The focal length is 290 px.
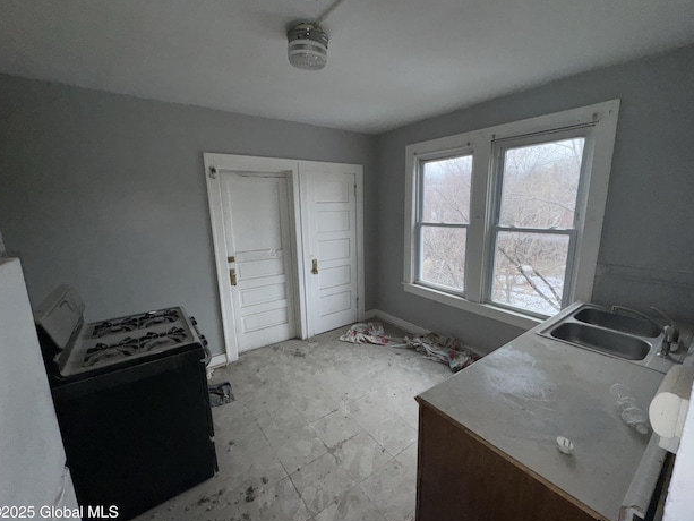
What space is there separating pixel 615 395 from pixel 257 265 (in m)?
2.82

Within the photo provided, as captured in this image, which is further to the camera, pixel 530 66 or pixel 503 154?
pixel 503 154

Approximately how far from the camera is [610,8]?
128cm

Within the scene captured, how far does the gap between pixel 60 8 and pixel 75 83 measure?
3.22ft

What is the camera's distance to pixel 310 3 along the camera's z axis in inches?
49.6

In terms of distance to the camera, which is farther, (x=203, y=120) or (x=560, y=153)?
(x=203, y=120)

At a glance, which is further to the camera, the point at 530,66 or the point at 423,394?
the point at 530,66

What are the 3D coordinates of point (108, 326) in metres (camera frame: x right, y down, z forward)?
(-1.50, 0.42, 1.81)

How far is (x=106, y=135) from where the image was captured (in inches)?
85.2

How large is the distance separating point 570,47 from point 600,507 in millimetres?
2105

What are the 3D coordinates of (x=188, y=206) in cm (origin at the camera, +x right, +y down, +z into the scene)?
(-139, -47, 253)

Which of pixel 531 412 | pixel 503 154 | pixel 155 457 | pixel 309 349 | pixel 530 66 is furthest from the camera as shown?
pixel 309 349

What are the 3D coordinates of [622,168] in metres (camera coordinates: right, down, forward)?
(1.76, -0.59, 1.82)

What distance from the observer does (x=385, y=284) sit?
12.5ft

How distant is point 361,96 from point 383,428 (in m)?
2.52

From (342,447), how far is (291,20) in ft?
7.91

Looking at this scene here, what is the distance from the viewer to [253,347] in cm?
313

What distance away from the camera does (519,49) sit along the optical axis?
5.33 ft

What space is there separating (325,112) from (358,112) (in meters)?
0.31

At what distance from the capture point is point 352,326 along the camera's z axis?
3.61 metres

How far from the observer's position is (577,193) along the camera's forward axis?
81.0 inches

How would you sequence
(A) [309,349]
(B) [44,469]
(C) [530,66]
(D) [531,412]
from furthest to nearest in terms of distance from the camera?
1. (A) [309,349]
2. (C) [530,66]
3. (D) [531,412]
4. (B) [44,469]

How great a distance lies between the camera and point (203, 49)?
1.59 metres
